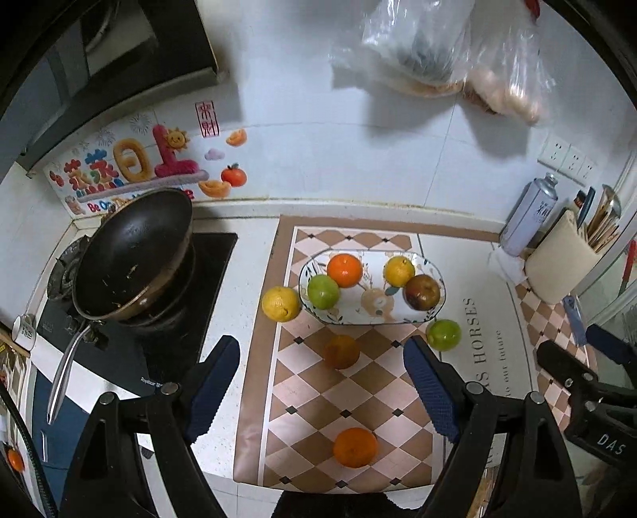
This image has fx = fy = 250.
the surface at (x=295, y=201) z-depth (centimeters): 55
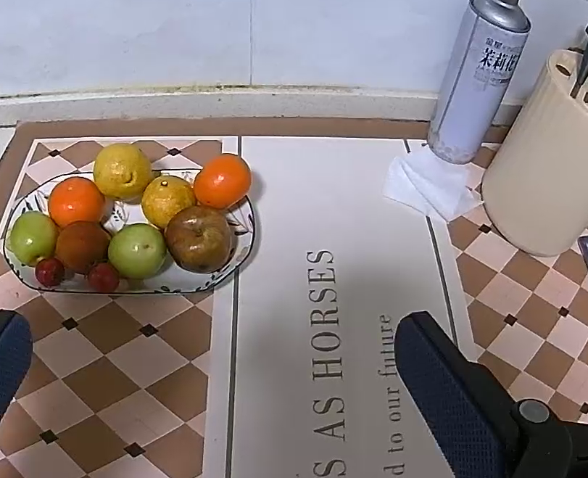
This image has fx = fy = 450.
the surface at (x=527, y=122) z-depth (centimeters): 44
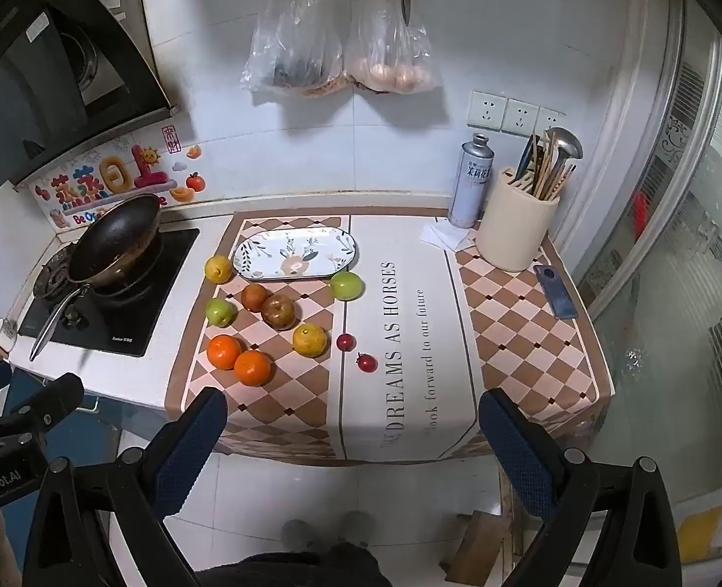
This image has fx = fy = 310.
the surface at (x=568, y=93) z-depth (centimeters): 49
